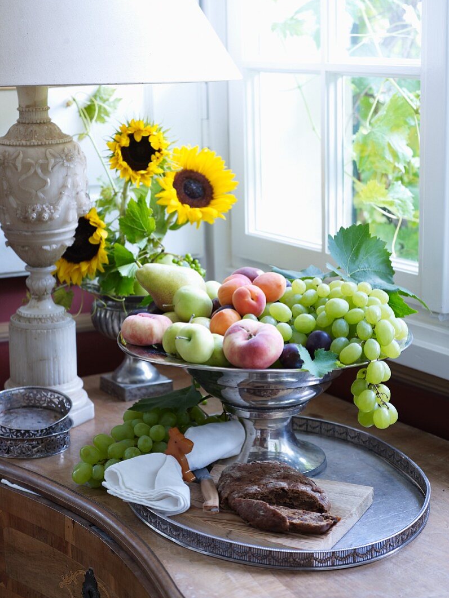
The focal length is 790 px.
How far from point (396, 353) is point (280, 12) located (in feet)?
2.74

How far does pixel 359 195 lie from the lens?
4.91ft

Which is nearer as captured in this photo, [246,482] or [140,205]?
[246,482]

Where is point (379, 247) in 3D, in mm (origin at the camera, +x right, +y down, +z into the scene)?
(228, -75, 1168)

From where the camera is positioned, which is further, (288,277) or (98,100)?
(98,100)

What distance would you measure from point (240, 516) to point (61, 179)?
57 centimetres

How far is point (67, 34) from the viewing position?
3.45 feet

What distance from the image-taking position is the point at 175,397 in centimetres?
121

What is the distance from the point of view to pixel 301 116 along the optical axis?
1586 mm

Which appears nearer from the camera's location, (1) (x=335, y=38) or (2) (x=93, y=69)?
(2) (x=93, y=69)

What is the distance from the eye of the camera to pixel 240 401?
1.08 m

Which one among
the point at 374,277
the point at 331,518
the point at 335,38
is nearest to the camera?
the point at 331,518

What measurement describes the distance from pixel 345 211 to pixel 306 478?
64 cm

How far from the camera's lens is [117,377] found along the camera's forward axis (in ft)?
4.97

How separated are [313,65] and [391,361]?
0.56 meters

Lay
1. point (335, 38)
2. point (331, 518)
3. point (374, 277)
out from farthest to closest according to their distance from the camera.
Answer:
1. point (335, 38)
2. point (374, 277)
3. point (331, 518)

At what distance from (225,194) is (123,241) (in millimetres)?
207

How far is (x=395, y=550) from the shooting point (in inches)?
37.5

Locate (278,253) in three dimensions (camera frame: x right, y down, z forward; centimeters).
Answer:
(11, -9, 162)

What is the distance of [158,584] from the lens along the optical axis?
0.91 meters

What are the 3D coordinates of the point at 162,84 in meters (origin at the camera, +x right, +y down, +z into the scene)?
(-0.13, -0.44, 1.64)

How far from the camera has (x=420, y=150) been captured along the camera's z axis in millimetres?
1251

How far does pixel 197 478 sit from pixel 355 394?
0.25 metres
